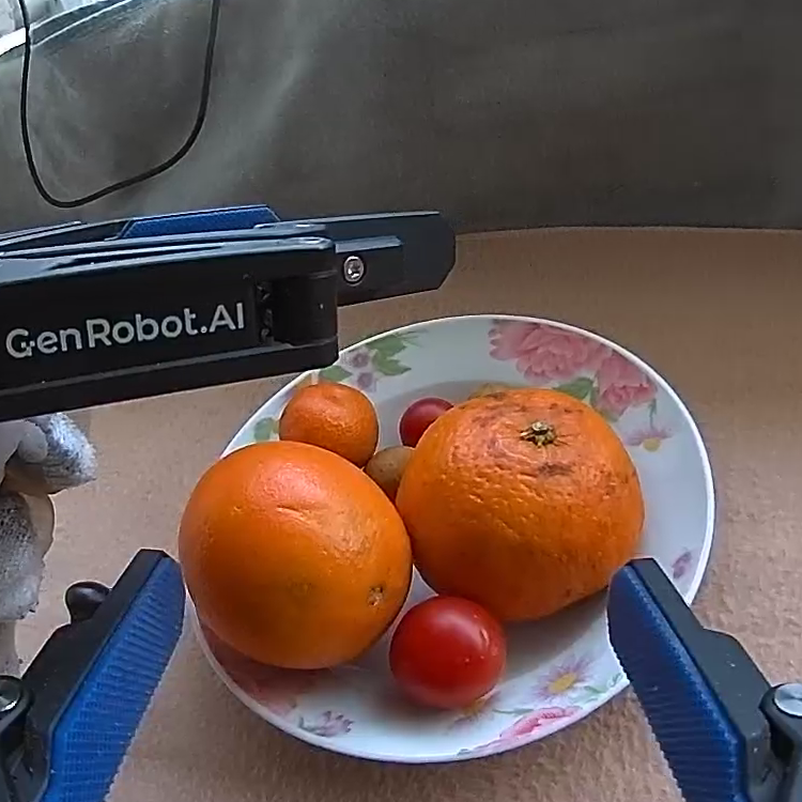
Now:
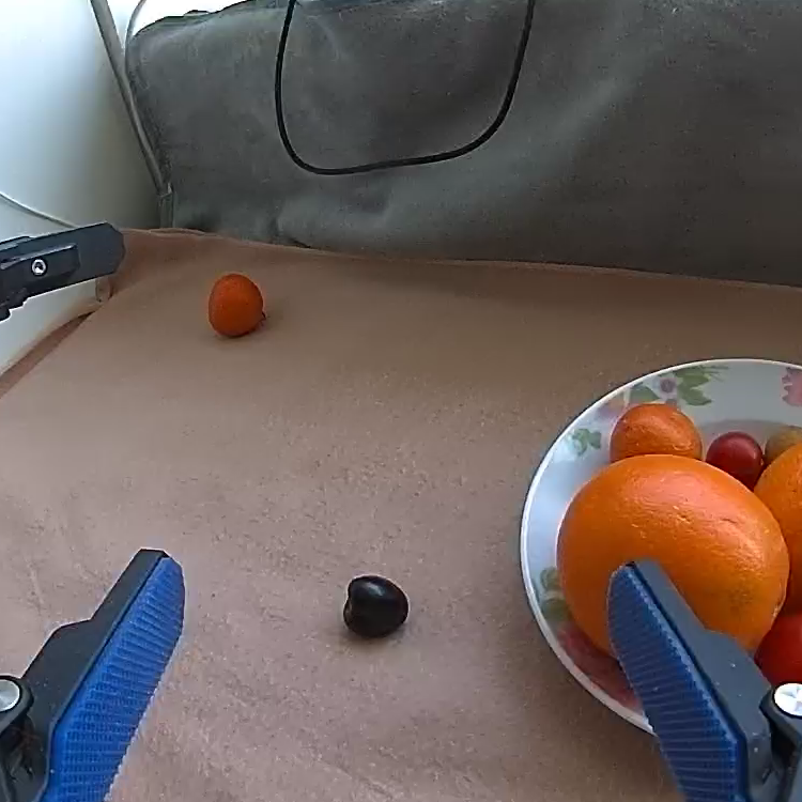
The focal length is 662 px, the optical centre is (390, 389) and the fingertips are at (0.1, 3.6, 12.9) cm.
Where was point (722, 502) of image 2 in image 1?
[297, 485]
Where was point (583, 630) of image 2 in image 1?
[227, 643]
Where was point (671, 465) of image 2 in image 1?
[261, 452]
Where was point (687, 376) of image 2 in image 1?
[382, 347]
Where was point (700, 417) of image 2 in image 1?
[394, 388]
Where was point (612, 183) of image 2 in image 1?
[315, 160]
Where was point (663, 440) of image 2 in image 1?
[313, 421]
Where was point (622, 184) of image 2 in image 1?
[325, 158]
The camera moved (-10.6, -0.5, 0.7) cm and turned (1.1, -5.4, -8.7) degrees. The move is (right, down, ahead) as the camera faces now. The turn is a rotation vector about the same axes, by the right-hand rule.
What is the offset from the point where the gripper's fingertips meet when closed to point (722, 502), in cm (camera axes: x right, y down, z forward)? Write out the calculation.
Match in image 1: (297, 485)
Lens distortion: too large to triangulate
Estimated depth ≈ 16.4 cm
Right of the camera ≈ 9.2 cm
Down from the camera ≈ 3.1 cm
From the fingertips = (right, down, depth) - fingertips = (9.2, 3.1, 16.4) - (0.1, 3.6, 12.9) = (9.1, -0.5, 3.5) cm
Between the fingers? no
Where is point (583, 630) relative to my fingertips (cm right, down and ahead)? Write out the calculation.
Match in image 1: (227, 643)
Lens distortion: too large to triangulate
Estimated depth ≈ 18.5 cm
Right of the camera ≈ 5.8 cm
Down from the camera ≈ 7.3 cm
From the fingertips = (right, down, depth) - fingertips = (5.8, 7.3, 18.5) - (0.1, 3.6, 12.9) = (5.7, 3.7, 5.6) cm
Between the fingers? no
